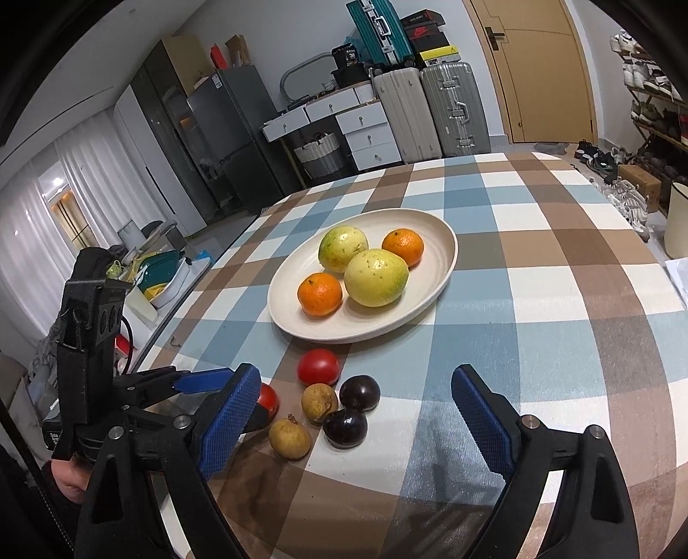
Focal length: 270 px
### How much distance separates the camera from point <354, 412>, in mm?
165 millimetres

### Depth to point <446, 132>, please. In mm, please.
1578 millimetres

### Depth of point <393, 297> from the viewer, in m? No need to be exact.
0.23 metres

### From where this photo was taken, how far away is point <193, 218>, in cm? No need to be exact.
308 centimetres

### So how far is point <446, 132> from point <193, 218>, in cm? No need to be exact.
331 centimetres

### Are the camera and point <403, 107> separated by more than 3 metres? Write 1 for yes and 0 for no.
0

